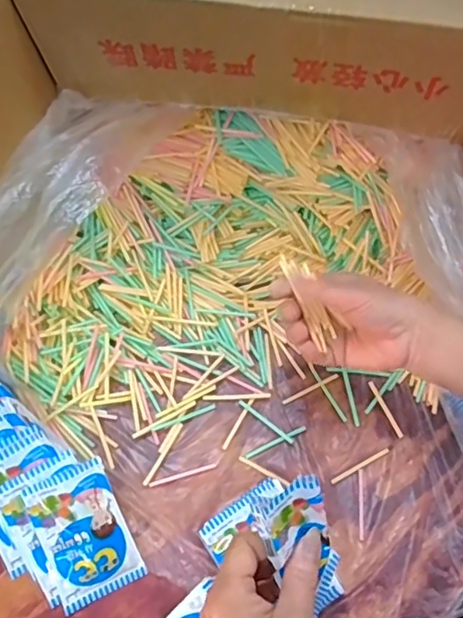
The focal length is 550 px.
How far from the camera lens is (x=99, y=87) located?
20.31 inches

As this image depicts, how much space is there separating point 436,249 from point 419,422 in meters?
0.166

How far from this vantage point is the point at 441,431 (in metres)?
0.501

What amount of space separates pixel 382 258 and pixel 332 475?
0.222 meters

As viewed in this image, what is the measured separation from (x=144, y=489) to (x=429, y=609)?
0.256 metres

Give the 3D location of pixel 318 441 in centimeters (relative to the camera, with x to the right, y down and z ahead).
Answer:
(8.1, 12.3, 50.4)

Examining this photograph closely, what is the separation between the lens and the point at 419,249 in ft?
1.548

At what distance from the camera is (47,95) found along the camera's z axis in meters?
0.500

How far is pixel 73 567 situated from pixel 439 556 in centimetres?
29.7

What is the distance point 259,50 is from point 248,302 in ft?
0.792

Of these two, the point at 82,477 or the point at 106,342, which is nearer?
the point at 82,477

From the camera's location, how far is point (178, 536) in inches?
18.35

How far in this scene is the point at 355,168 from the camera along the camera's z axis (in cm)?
54.9

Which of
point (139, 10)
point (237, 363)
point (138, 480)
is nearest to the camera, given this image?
point (139, 10)

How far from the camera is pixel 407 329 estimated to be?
0.414 m

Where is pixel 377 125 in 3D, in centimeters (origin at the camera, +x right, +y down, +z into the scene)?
(13.7, -17.1, 50.4)

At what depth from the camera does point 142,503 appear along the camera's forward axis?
47.8 cm

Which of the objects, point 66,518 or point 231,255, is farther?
point 231,255

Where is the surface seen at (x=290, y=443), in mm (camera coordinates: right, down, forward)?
(54, 124, 502)

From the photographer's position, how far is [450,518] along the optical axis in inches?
18.10

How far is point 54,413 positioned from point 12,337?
8.6cm

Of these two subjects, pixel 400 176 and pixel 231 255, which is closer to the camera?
pixel 400 176

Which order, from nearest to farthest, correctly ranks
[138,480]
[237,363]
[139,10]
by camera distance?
1. [139,10]
2. [138,480]
3. [237,363]
